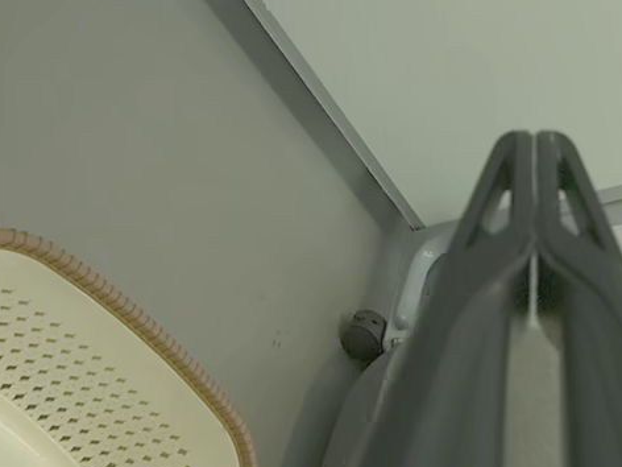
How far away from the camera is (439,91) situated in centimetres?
77.0

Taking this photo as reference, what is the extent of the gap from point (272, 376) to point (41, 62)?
392mm

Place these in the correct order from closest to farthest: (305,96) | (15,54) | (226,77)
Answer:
(15,54), (226,77), (305,96)

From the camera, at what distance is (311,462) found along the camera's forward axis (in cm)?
81.8

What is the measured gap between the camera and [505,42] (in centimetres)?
68.8

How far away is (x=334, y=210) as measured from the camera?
3.018ft

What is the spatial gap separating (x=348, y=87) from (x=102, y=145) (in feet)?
0.936

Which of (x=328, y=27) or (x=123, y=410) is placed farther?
(x=328, y=27)

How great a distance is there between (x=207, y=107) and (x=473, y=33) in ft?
1.002

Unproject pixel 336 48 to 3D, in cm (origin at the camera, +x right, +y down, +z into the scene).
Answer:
(2.5, -21.5, 76.5)

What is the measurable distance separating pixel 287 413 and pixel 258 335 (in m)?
0.097

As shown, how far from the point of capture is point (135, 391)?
52.5 cm

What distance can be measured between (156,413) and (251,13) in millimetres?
483

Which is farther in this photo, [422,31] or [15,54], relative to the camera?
[422,31]

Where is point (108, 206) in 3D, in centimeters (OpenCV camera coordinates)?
(-17.3, -2.8, 65.5)

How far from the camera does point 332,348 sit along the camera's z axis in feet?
2.867

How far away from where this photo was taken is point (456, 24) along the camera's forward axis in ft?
2.260

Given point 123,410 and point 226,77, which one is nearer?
point 123,410

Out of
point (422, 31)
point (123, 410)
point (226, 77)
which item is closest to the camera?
point (123, 410)

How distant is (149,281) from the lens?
26.69 inches

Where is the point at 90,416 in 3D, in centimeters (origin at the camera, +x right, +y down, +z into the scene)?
(-15.1, 12.7, 55.5)

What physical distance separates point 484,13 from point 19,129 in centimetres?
44.0

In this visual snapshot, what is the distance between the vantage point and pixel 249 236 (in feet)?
2.584
